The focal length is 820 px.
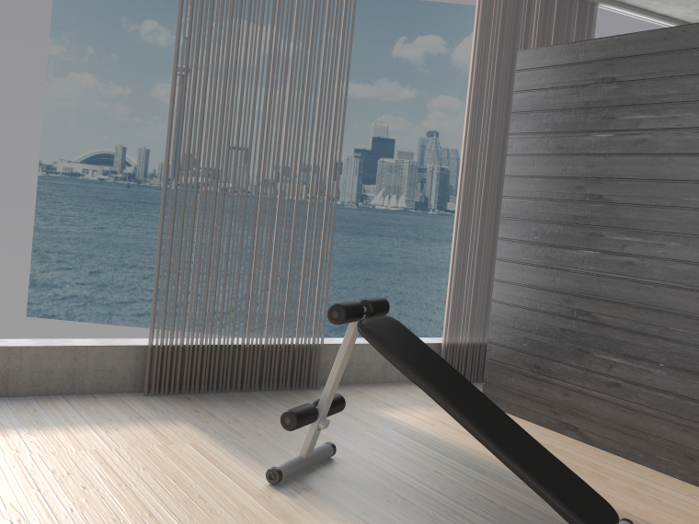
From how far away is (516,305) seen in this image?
4.85 meters

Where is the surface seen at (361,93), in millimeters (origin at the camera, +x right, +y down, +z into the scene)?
(515, -7027, 33773)

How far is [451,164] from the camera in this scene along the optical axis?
112 feet

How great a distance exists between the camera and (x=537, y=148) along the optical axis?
4.74 metres

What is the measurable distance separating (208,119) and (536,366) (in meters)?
2.29

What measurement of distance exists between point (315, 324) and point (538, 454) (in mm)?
2067

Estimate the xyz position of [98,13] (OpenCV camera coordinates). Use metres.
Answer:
(-10.40, -10.33, 32.95)

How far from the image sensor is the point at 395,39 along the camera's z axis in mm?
33666

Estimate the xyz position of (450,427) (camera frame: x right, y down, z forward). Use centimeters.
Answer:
(53, 88, 443)

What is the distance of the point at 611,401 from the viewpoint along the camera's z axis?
4.27 m

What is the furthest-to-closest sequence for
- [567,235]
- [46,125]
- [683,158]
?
1. [46,125]
2. [567,235]
3. [683,158]

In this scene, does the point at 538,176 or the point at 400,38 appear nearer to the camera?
the point at 538,176

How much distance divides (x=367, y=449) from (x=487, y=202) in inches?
88.5

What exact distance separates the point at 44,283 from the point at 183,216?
31.7 meters

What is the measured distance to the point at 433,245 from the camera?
113 feet

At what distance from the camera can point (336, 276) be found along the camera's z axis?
113 ft

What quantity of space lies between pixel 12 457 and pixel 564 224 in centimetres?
303

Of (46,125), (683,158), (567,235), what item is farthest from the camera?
(46,125)

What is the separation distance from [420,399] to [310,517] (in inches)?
82.6

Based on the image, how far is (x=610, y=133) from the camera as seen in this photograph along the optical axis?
14.2 feet

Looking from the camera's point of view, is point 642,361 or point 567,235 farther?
point 567,235

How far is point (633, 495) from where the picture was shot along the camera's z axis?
3624 mm

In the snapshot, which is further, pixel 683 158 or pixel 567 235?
pixel 567 235
